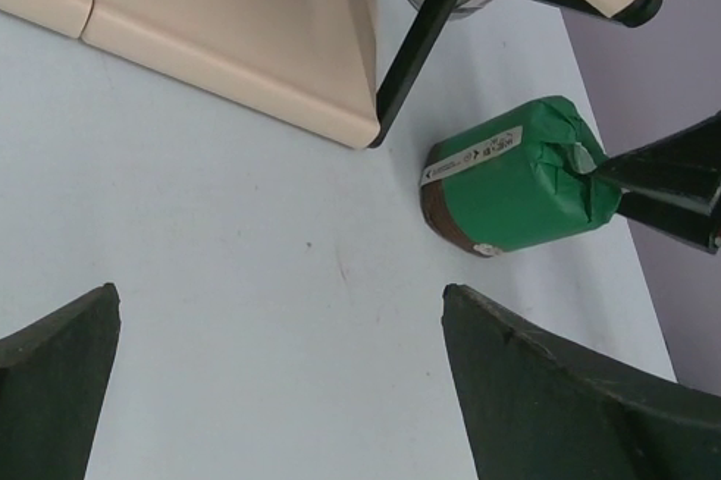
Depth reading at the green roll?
By my estimate, the green roll is 17.4 inches from the camera.
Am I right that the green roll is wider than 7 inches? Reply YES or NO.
NO
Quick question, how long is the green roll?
A ruler laid along the green roll would read about 5.9 inches.
